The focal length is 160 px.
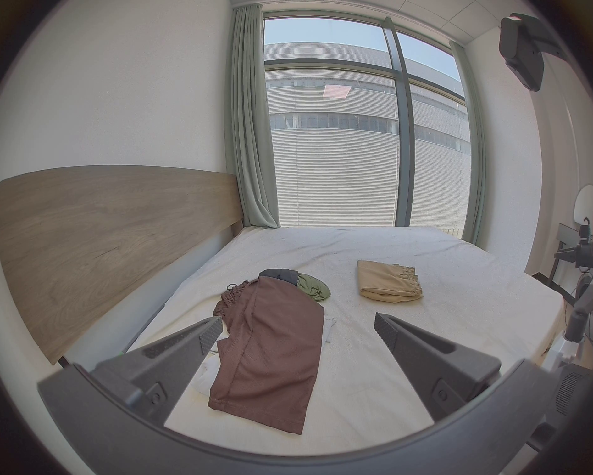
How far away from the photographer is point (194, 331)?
0.067m

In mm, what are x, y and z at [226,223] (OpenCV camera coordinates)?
(-499, -103, 1105)

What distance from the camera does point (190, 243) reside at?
2.298 ft

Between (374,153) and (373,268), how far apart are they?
1.316m

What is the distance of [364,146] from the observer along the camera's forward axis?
140.1 centimetres

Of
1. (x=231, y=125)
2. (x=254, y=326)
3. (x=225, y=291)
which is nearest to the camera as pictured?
(x=254, y=326)

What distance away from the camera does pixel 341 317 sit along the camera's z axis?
1.481ft

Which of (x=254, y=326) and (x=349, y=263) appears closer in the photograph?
(x=254, y=326)

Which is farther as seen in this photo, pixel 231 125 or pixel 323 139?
pixel 323 139

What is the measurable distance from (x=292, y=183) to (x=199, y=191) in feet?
2.885

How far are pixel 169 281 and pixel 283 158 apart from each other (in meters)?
1.314

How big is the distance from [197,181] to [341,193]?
124.3 cm

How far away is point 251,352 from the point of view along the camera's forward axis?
29.7 cm

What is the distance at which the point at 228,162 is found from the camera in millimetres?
1222

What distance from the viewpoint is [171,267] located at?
1.874 feet

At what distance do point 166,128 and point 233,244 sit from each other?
75.3 cm

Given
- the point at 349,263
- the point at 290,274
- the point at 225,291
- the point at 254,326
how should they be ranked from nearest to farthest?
the point at 254,326
the point at 225,291
the point at 290,274
the point at 349,263

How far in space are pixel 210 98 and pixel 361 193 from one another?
5.032ft

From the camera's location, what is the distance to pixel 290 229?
1383mm

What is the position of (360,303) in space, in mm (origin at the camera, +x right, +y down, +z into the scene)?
(212, 220, 501)

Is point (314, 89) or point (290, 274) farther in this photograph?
point (314, 89)

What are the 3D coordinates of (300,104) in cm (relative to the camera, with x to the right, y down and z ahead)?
(4.2, -125.8, 127.4)

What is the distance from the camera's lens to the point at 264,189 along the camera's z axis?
134.6 cm
